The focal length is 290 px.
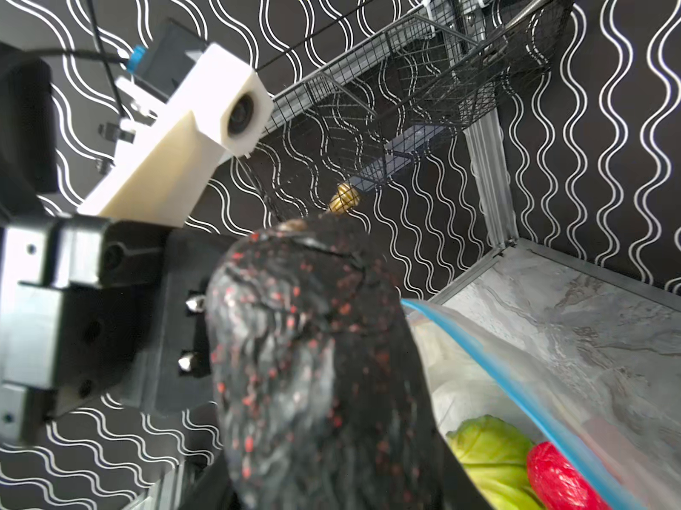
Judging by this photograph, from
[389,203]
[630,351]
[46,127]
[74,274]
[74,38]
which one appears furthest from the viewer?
[389,203]

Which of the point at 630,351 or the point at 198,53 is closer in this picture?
the point at 198,53

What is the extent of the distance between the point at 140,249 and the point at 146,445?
0.539 metres

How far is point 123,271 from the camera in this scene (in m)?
0.091

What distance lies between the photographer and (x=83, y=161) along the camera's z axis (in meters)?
0.311

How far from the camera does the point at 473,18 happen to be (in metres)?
0.387

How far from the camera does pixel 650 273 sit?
40.3cm

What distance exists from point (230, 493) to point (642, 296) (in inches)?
21.33

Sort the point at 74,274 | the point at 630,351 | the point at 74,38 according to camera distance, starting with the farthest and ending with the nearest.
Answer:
the point at 630,351 → the point at 74,38 → the point at 74,274

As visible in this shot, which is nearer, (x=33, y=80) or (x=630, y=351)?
(x=33, y=80)

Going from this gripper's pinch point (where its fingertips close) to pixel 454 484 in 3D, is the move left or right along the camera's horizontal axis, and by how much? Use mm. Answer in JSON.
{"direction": "right", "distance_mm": 27}

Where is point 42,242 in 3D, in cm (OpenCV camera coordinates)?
(-8.7, -0.4, 8.1)

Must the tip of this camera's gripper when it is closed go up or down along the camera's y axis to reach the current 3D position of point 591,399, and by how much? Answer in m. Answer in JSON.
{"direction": "down", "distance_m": 0.103}

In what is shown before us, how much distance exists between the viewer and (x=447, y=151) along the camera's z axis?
502mm

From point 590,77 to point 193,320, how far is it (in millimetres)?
478

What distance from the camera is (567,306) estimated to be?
41.6 cm

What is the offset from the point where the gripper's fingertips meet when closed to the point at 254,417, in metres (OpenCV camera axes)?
(-0.011, -0.022, -0.047)

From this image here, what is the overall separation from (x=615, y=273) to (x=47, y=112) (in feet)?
2.084

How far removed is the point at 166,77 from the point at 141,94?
1.2 centimetres

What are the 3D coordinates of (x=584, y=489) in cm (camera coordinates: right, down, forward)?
(16.8, 15.2, 20.5)

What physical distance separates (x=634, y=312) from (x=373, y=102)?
17.05 inches

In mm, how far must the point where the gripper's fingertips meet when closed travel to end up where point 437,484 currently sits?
44

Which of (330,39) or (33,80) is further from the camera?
(330,39)

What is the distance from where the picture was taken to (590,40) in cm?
32.2

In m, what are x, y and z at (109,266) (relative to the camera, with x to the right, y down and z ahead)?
(-0.071, 0.003, 0.086)

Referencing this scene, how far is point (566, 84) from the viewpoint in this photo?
36.6 centimetres

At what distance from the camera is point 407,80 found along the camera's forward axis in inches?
16.97
